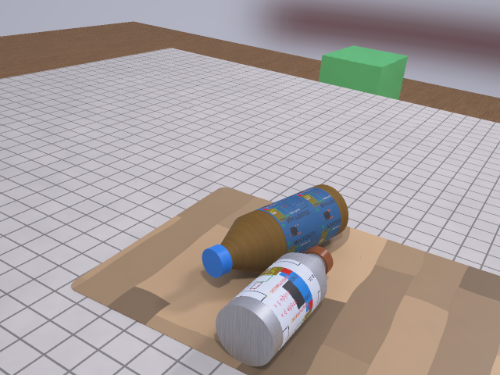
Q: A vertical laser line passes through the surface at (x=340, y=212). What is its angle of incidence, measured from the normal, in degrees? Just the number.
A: 63
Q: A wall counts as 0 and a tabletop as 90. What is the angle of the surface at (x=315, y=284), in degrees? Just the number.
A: 34
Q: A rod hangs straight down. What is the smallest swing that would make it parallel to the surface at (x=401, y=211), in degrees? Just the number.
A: 90
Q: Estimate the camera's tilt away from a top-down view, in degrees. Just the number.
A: 64
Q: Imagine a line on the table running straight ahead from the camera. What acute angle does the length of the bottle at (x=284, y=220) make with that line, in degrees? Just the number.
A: 42
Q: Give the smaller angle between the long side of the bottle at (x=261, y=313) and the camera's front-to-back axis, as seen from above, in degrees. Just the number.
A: 30
